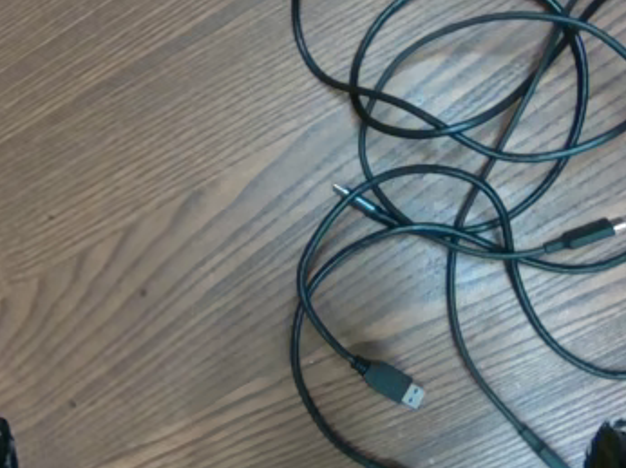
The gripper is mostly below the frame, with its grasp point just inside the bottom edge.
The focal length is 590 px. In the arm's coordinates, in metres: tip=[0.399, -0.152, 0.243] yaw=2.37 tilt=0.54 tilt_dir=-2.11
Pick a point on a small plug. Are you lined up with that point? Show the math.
Small plug: pixel (389, 382)
Where the gripper would land: (366, 332)
Error right in the image ≈ 0.013 m
Error up in the image ≈ -0.026 m
Image right, in the arm's axes = (cos(yaw), sin(yaw)) = (cos(2.37), sin(2.37)) = (-0.717, 0.697)
Image up, in the arm's axes = (-sin(yaw), cos(yaw)) = (-0.697, -0.717)
Move = error right · image right + error up · image up = 0.013 · (-0.717, 0.697) + (-0.026) · (-0.697, -0.717) = (0.009, 0.028) m
New position = tip + move = (0.399, -0.152) + (0.009, 0.028) = (0.408, -0.124) m
Distance to move = √(0.009² + 0.028²) = 0.029 m
Lined up (within 0.02 m)? 0.029 ≥ 0.02, so no
